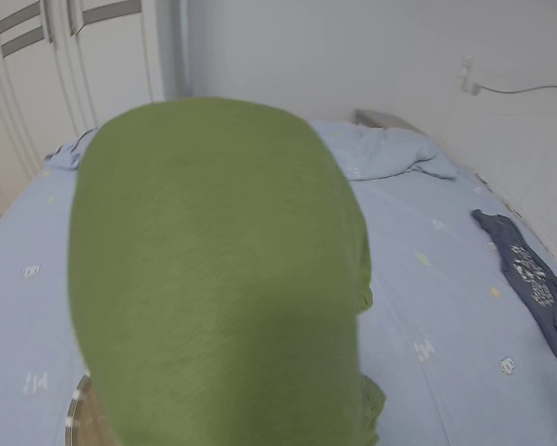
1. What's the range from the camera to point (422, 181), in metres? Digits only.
0.831
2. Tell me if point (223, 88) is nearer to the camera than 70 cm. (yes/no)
no
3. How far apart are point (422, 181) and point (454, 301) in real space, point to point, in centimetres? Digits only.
55.3
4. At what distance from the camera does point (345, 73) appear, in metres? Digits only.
1.477
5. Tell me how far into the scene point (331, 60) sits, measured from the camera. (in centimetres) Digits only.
140.2
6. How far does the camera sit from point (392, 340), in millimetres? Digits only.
332
